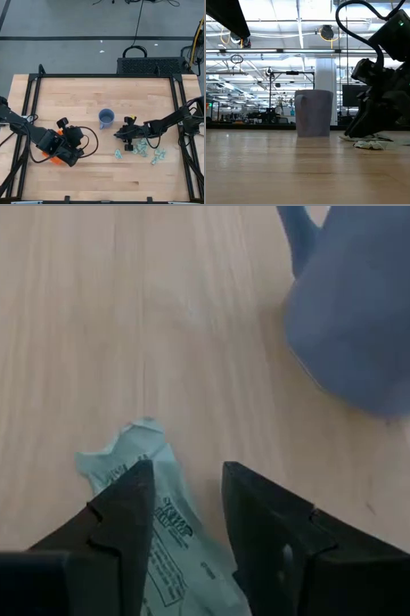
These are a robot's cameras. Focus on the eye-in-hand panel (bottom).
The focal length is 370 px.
What's the camera depth reading for the flat packet at (181, 531)?
(A) 10cm (B) 14cm
-> (A)
What's the camera depth reading for the surface at (241, 548)?
(A) 15cm (B) 9cm
-> (B)
What's the camera depth reading for the surface at (80, 296)?
(A) 12cm (B) 19cm
-> (A)
What's the camera depth reading for the surface at (160, 434)?
(A) 5cm (B) 11cm
-> (B)
What's the camera depth reading for the surface at (249, 344)?
(A) 7cm (B) 4cm (C) 13cm (D) 23cm
-> (C)
